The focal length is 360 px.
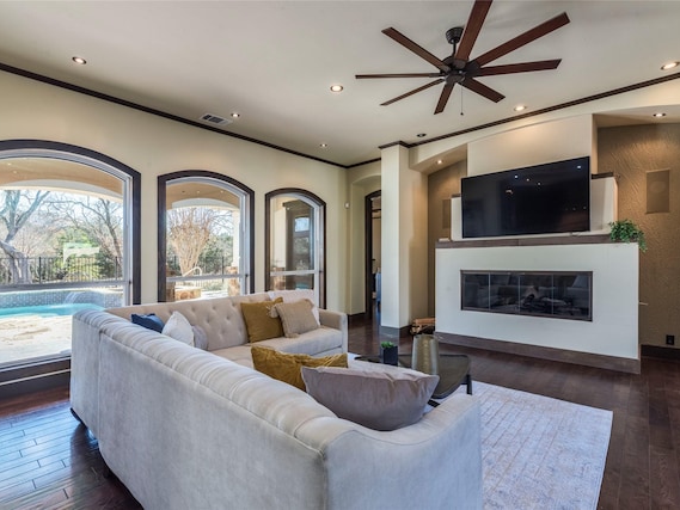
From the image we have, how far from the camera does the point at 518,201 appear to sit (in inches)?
185

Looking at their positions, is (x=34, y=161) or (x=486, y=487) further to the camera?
(x=34, y=161)

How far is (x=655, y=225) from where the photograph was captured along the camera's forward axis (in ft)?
14.4

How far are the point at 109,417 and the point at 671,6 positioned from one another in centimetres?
468

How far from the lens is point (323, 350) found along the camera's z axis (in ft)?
11.8

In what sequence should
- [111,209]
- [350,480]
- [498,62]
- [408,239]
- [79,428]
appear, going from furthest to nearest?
[408,239], [111,209], [498,62], [79,428], [350,480]

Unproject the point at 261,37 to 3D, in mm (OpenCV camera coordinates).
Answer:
(-649, -1792, 2959)

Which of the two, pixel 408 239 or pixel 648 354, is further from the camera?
pixel 408 239

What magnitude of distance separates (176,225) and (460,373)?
12.9 ft

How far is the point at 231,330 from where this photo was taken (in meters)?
3.42

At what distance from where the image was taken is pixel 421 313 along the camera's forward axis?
20.5ft

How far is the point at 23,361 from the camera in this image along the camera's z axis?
353cm

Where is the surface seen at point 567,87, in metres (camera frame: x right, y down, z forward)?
(2.49, -1.84, 3.91)

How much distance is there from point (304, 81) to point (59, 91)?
2495 mm

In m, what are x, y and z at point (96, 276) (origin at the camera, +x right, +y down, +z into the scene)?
(-2.74, 0.24, 4.05)

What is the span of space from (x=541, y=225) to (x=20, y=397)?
5898mm

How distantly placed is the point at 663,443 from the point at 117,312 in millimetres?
4078

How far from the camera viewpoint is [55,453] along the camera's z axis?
7.85 feet

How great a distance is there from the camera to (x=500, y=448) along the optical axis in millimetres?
2374

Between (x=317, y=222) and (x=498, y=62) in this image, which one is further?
(x=317, y=222)

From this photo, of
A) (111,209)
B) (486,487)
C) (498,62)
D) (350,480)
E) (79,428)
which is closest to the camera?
(350,480)

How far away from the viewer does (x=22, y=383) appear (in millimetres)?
3437

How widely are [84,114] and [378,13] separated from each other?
3.25 metres
